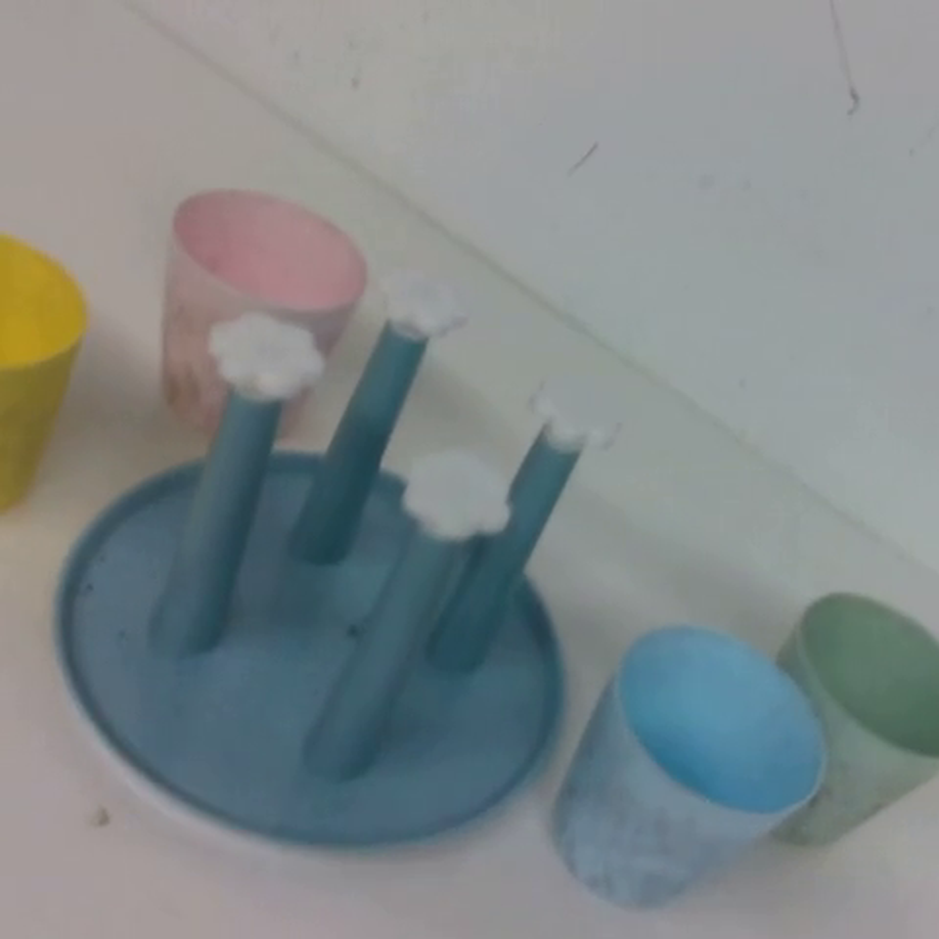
Can you estimate how wide the light blue cup at [701, 748] actually is?
6.4 cm
Estimate the physical length of the light blue cup at [701, 748] from the picture.
10.1 cm
